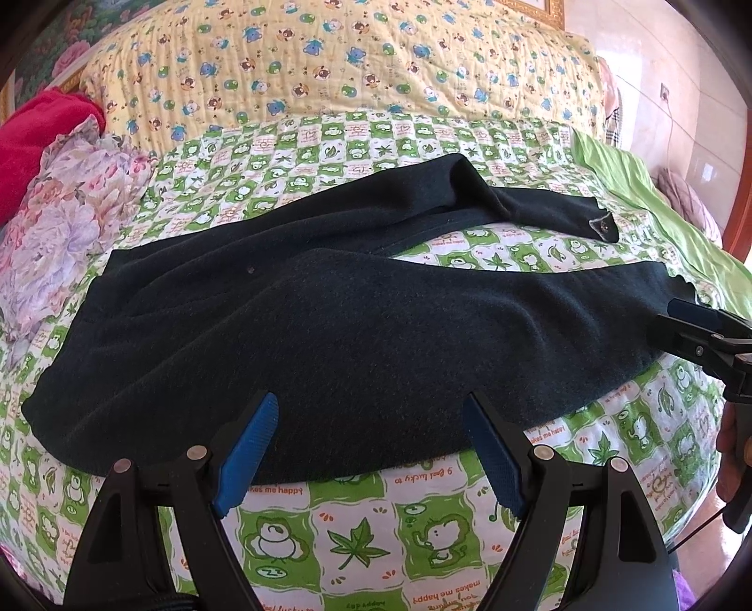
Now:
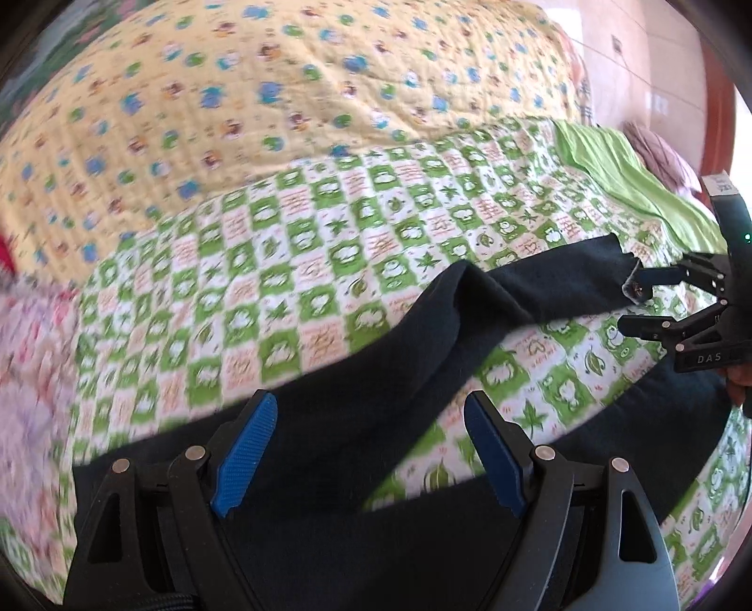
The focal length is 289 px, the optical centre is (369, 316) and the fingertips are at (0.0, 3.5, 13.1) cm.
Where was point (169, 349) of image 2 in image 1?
[237, 191]
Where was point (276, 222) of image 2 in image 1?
[339, 138]
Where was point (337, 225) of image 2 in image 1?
[383, 150]
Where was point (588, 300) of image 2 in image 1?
[558, 219]
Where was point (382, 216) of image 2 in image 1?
[417, 152]
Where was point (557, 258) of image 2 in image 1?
[540, 195]
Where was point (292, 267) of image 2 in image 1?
[344, 165]
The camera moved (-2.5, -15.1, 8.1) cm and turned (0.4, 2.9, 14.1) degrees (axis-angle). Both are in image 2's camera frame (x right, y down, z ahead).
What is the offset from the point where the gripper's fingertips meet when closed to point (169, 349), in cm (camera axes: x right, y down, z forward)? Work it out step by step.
In image 1: (237, 191)
Lens distortion: too large to triangulate
Depth ≈ 25.0 cm
Right of the camera ≈ -21.0 cm
Down from the camera ≈ 3.6 cm
From the fingertips = (right, down, depth) − fingertips = (-21.0, 3.6, 25.0) − (0.0, 3.5, 13.1) = (-21.0, 0.1, 11.9) cm
Would the fingertips close on that exact spot? no
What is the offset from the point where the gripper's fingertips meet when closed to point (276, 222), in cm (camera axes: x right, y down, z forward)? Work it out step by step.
In image 1: (339, 138)
Lens distortion: too large to triangulate
Depth ≈ 32.2 cm
Right of the camera ≈ -11.2 cm
Down from the camera ≈ -11.3 cm
From the fingertips = (right, down, depth) − fingertips = (-11.2, -11.3, 32.2) − (0.0, 3.5, 13.1) = (-11.2, -14.8, 19.1) cm
Would the fingertips close on that exact spot? no
